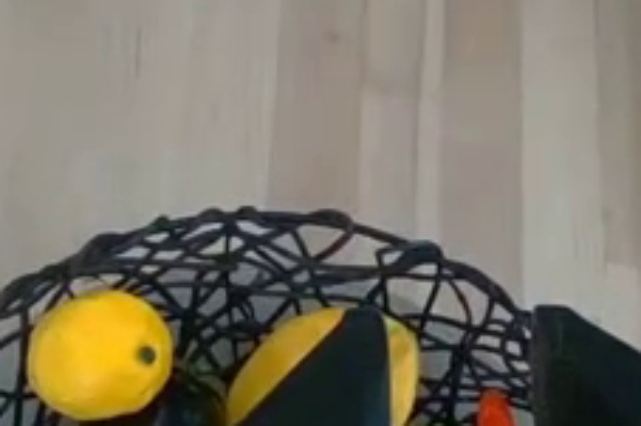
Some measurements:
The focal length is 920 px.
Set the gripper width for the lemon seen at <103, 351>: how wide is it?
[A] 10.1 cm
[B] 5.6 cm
B
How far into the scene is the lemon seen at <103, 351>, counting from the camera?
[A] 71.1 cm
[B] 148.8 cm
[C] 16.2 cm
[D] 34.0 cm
D
